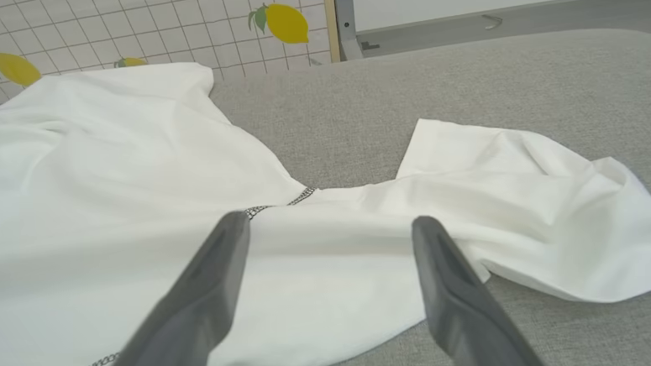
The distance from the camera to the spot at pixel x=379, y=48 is 1132 mm.
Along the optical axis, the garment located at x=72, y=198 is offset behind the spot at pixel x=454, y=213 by 57 mm.
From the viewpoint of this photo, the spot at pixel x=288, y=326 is 202 mm away.
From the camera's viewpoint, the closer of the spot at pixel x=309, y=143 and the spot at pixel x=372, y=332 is the spot at pixel x=372, y=332.
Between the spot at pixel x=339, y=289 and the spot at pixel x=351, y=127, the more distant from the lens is the spot at pixel x=351, y=127.
